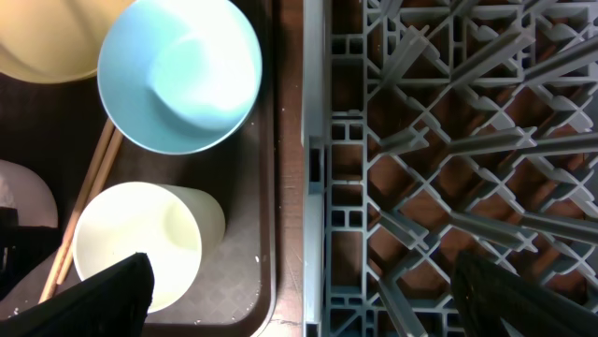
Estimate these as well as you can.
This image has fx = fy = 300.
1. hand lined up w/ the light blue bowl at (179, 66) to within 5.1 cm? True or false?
False
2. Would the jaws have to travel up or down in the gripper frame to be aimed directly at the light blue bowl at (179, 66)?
Shift up.
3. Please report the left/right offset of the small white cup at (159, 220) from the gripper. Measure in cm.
11.2 cm to the left, more or less.
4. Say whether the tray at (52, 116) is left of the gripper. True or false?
True
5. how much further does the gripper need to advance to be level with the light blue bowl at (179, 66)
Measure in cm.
19.1 cm from the fingertips.
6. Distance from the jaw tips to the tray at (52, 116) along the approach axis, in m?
0.187 m along the approach axis.
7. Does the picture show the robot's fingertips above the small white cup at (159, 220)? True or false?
False.
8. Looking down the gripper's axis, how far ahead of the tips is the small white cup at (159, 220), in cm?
13.3 cm ahead.
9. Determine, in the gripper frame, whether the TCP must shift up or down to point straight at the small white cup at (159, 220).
It's down.
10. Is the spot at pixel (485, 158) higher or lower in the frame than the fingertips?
The spot at pixel (485, 158) is higher in the frame.
